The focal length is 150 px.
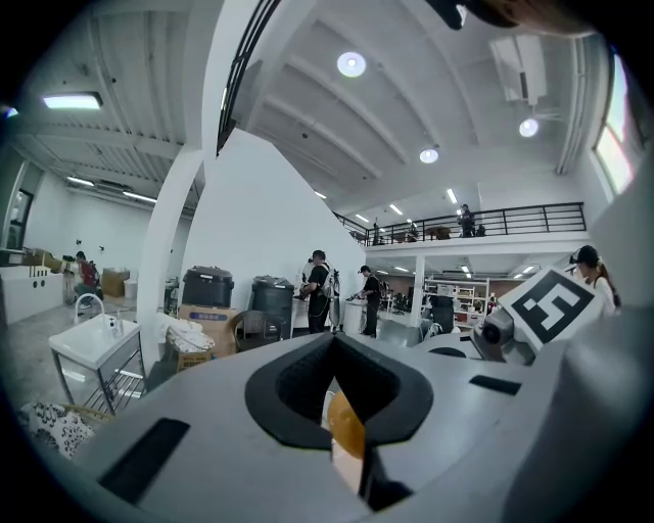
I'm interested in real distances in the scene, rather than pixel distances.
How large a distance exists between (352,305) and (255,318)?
7.040ft

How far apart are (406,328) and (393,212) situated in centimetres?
587.0

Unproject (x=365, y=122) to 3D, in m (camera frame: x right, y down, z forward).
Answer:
(1.142, -4.376, 3.864)

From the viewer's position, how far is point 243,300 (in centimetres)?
219.4

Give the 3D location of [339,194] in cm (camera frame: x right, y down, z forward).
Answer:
(55.3, -343.7, 775.0)

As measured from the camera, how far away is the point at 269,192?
2.504 m

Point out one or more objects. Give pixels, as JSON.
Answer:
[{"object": "food", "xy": [345, 430]}]

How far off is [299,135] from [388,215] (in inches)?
227.89

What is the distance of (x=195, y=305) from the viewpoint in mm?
1182

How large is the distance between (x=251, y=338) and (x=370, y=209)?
308.72 inches

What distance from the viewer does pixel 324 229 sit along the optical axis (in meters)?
3.259

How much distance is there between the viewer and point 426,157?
3308mm

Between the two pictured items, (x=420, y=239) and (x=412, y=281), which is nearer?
(x=420, y=239)

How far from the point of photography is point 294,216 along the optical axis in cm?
281.8

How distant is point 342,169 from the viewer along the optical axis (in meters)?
6.002

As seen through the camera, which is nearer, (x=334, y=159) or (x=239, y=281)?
(x=239, y=281)

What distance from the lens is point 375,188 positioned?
633.6 cm
